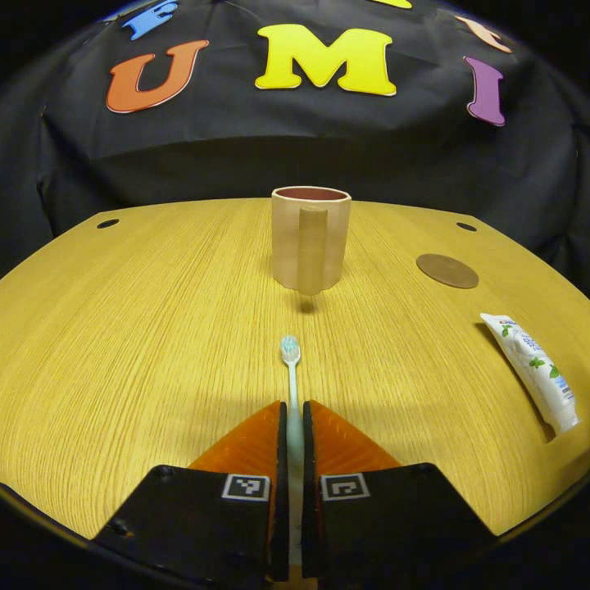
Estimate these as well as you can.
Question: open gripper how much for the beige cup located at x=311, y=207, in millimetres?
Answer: 68 millimetres

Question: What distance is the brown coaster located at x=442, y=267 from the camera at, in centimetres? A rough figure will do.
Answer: 31 centimetres

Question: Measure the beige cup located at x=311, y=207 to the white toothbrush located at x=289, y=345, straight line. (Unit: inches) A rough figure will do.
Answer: 5 inches

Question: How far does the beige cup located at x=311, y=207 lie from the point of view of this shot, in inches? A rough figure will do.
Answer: 7 inches

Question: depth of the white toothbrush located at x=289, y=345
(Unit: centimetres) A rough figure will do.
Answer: 18 centimetres

